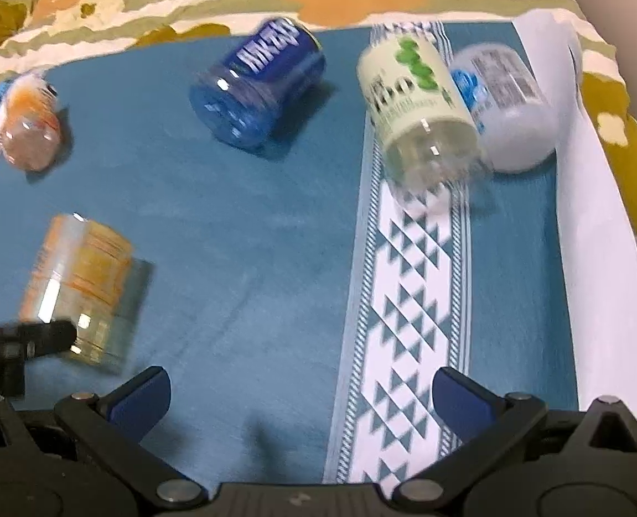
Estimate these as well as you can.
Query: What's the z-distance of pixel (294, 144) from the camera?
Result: Around 28.8 centimeters.
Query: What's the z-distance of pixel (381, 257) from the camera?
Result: Around 24.5 centimeters.
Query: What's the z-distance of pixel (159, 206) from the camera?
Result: Around 28.0 centimeters.
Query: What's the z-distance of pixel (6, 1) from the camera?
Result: Around 87.8 centimeters.
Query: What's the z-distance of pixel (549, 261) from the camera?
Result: Around 22.8 centimeters.
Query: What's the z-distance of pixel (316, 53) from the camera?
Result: Around 27.0 centimeters.
